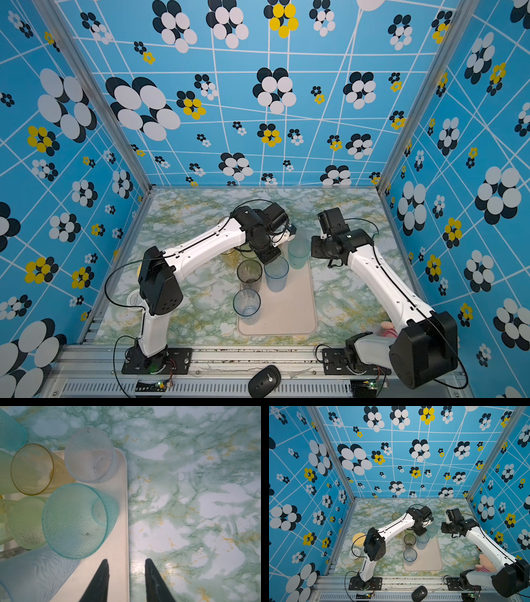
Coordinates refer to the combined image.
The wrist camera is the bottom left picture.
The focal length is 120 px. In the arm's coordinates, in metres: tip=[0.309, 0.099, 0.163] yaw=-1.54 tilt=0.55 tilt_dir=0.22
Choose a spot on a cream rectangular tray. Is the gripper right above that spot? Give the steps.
Cream rectangular tray: at (121, 511)
Where the gripper would land: (133, 527)
Error right in the image ≈ -0.023 m
Error up in the image ≈ 0.029 m
Image right, in the arm's axes = (cos(yaw), sin(yaw)) = (cos(-1.54), sin(-1.54)) = (0.031, -1.000)
Image up, in the arm's axes = (-sin(yaw), cos(yaw)) = (1.000, 0.031)
Move = error right · image right + error up · image up = -0.023 · (0.031, -1.000) + 0.029 · (1.000, 0.031) = (0.028, 0.024) m
Target = tip + move = (0.309, 0.099) + (0.028, 0.024) = (0.337, 0.123) m
Length of the move = √(0.028² + 0.024²) = 0.037 m
Lined up (within 0.02 m)? 0.037 ≥ 0.02, so no
